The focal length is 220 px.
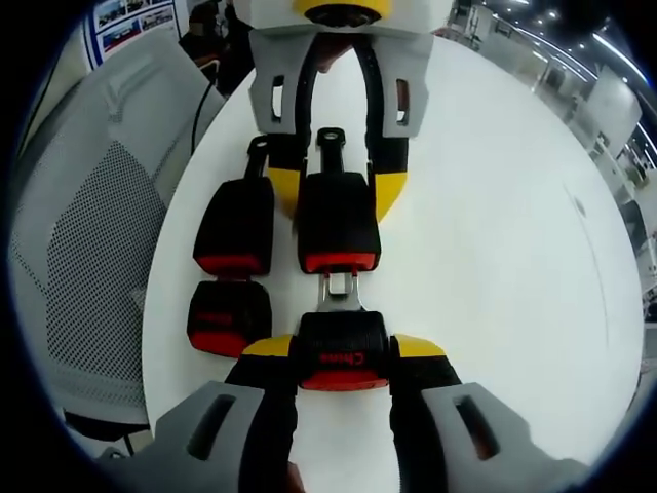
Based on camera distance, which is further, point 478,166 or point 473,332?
point 478,166

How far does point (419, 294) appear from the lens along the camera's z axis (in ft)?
0.487

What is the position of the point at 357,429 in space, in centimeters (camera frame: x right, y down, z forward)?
(1.5, 11.8, 10.4)

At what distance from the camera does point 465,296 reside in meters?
0.148

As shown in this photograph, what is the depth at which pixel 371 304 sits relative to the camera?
0.472 ft

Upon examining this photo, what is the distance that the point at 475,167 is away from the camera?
0.701ft

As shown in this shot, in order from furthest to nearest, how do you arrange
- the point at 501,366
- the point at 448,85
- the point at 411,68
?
the point at 448,85 > the point at 501,366 > the point at 411,68

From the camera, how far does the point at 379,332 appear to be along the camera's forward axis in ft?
0.371

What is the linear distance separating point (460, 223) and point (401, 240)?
6.7 centimetres

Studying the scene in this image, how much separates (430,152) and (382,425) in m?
0.266

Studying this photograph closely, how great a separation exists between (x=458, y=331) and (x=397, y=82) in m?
0.167

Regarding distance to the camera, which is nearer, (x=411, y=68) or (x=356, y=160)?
(x=411, y=68)

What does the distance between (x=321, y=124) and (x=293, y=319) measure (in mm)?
215

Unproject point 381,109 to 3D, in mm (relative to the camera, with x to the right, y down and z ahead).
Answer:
(24, -72, 95)

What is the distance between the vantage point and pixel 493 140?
0.244m

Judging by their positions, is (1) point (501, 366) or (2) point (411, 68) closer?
(2) point (411, 68)

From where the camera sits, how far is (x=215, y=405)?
4.8cm

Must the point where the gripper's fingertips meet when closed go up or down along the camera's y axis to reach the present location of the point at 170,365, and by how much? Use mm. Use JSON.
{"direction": "down", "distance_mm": 28}

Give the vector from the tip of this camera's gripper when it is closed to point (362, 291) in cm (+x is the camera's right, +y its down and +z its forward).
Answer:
(1.6, -3.2, 2.3)

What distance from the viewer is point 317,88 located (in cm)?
27.2

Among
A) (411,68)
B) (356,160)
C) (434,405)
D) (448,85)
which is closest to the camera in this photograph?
(434,405)

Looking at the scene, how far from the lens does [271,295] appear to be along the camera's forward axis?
14.4 cm

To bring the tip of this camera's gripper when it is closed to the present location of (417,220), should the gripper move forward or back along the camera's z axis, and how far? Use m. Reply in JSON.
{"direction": "forward", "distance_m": 0.053}

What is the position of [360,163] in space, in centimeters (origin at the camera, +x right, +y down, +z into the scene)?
(2.6, -8.1, 19.8)

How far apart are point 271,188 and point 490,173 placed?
25.7 cm

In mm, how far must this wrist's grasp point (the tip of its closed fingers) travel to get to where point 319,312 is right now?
27

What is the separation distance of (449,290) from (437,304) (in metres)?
0.016
